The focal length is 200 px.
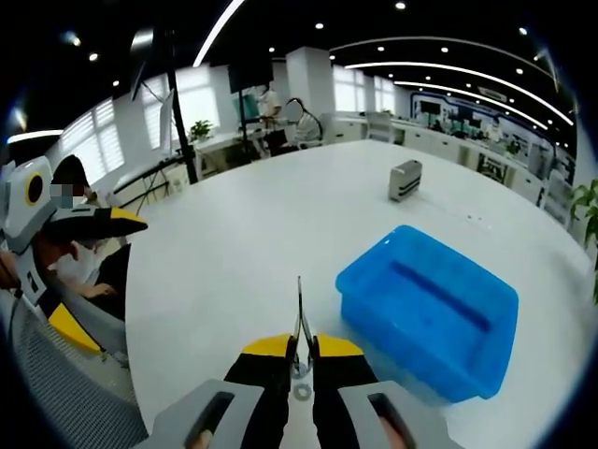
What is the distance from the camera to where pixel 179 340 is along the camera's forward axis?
0.162 metres

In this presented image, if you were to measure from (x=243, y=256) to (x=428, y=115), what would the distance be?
18.876ft

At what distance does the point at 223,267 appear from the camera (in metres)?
0.252

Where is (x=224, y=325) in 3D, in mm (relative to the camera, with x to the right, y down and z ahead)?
(-80, 89, 182)

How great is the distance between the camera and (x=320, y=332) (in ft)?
0.562

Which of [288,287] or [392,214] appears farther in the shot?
[392,214]

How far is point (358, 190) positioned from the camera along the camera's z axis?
0.413 meters

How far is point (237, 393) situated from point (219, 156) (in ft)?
9.836

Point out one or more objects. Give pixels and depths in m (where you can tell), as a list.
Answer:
- tweezers (302,313)
- container (425,310): 0.170 m

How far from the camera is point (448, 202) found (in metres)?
0.355

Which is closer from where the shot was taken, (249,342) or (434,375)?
(434,375)

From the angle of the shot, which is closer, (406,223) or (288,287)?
(288,287)

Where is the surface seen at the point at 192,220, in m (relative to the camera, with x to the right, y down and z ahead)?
(-0.231, -0.041, 0.372)

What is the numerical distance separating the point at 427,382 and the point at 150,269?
0.392 meters

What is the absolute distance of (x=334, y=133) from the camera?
10.535 ft

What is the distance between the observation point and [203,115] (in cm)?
320.6

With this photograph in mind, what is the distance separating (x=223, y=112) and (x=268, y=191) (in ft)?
14.286

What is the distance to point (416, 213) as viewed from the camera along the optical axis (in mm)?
324
